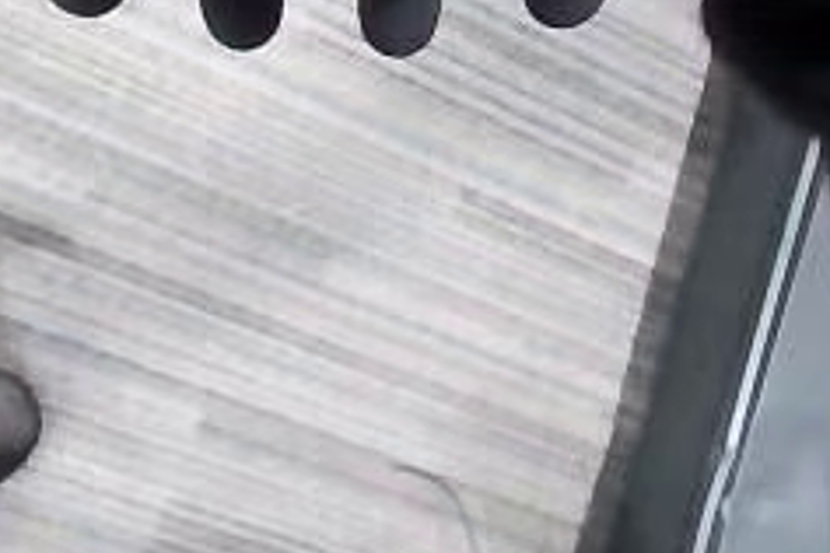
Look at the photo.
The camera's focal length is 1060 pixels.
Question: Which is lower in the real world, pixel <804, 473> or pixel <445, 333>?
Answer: Pixel <445, 333>

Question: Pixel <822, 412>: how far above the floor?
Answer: About 5.0 in

